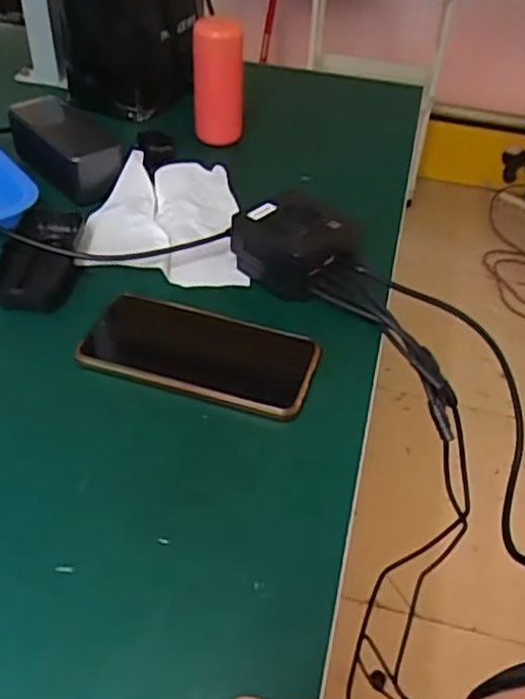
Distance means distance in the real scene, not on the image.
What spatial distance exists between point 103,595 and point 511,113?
2.524 meters

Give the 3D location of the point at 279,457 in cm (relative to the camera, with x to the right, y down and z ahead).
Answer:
(1.1, 6.9, 43.6)

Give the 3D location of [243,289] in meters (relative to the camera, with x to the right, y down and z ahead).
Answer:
(-0.016, -0.051, 0.573)

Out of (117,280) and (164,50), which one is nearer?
(117,280)

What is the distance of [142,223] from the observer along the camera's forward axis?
0.611m

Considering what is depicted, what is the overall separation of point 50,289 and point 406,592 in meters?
0.893

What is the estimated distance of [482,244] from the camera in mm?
2474

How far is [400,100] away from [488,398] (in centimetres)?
81.7

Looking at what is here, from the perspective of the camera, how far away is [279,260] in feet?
1.778

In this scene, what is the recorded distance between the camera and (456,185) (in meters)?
2.434

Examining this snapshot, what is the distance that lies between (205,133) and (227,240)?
0.259m

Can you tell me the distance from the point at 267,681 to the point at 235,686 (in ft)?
0.051

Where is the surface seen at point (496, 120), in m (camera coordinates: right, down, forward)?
(0.855, -0.835, 2.455)

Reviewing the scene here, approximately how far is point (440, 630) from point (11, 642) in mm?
986

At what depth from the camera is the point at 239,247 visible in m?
0.568

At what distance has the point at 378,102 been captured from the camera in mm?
996

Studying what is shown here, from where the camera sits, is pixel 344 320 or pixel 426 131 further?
pixel 426 131

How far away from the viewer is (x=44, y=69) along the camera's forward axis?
0.813 metres

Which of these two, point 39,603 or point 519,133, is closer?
point 39,603

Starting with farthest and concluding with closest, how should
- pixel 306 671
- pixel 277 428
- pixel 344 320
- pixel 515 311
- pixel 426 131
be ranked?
pixel 426 131 > pixel 515 311 > pixel 344 320 > pixel 277 428 > pixel 306 671

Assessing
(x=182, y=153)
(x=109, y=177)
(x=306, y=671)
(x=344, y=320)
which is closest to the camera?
(x=306, y=671)

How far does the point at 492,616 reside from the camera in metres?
1.191

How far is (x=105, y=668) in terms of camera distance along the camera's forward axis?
1.139ft
